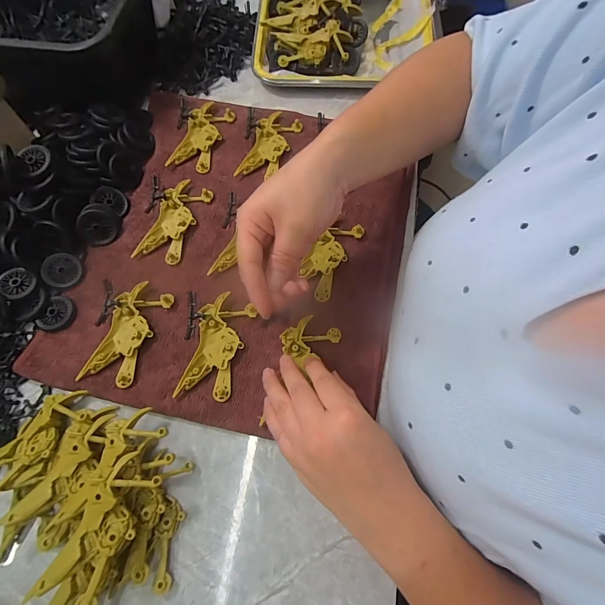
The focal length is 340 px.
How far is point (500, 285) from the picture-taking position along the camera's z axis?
213 millimetres

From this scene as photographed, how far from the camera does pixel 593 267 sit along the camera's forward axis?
0.17 meters

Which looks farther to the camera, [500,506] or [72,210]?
[72,210]

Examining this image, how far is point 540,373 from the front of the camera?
183 mm

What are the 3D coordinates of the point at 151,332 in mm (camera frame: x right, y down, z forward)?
(-148, 29, 328)

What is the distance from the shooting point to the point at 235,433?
307 mm

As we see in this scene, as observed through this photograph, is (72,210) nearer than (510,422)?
No

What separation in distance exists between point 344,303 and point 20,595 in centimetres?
36.1

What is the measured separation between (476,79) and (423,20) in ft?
0.98

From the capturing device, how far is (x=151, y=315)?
1.115 feet

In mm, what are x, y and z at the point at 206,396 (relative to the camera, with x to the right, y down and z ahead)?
(-90, 88, 312)

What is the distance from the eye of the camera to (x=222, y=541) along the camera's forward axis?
276 mm

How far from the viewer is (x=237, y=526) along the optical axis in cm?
28.1

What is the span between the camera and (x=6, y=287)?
334 millimetres

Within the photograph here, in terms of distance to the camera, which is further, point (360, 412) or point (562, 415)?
point (360, 412)

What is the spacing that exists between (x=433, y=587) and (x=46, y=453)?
1.017 ft

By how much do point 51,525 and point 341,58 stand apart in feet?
1.92

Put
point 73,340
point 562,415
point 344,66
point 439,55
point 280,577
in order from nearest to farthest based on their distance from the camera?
point 562,415
point 280,577
point 439,55
point 73,340
point 344,66

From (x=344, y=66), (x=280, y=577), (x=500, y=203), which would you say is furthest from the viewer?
(x=344, y=66)

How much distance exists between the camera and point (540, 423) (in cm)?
17.7

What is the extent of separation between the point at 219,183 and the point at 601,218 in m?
0.35

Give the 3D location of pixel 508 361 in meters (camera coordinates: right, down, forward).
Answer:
(0.122, 0.035, 0.198)

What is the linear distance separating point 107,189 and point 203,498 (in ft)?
1.11
